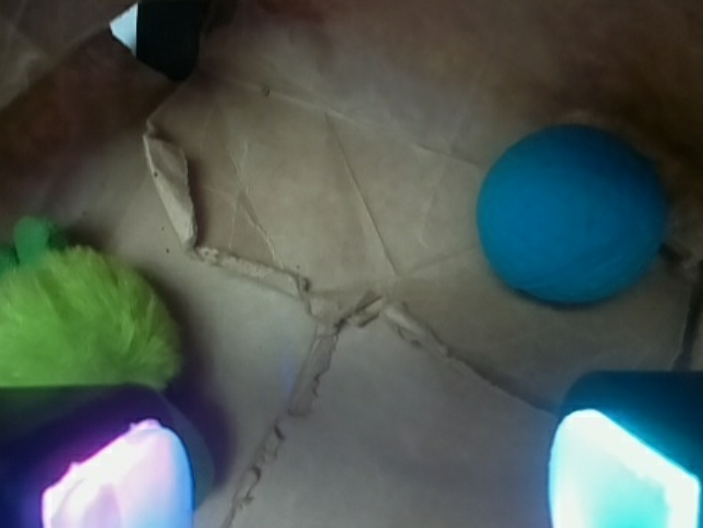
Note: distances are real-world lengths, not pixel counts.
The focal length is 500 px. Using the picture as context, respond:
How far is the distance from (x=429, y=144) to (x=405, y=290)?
0.138 feet

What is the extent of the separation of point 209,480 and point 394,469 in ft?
0.146

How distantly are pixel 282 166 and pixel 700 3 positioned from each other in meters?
0.098

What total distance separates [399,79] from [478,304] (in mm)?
64

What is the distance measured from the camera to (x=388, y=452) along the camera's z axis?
0.122 meters

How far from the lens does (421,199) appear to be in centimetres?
13.5

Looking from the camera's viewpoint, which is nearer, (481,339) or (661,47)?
(661,47)

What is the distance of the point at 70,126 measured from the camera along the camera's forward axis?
0.133 m

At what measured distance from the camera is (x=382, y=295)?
0.418 feet

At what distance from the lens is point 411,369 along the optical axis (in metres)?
0.125

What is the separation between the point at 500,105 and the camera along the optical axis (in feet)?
0.435

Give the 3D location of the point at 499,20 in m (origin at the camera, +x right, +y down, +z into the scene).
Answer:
(0.034, -0.055, 0.110)

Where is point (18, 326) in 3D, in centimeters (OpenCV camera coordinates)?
(-6.2, 1.2, 9.2)

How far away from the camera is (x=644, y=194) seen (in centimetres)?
9.9

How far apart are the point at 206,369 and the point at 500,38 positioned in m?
0.108

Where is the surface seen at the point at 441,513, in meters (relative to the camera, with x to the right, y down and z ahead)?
(0.021, 0.059, 0.119)

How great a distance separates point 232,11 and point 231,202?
50mm

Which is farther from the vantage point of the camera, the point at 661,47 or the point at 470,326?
the point at 470,326

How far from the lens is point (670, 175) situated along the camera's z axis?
11.3cm

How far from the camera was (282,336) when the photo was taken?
0.127 m

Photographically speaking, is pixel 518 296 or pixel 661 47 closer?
pixel 661 47
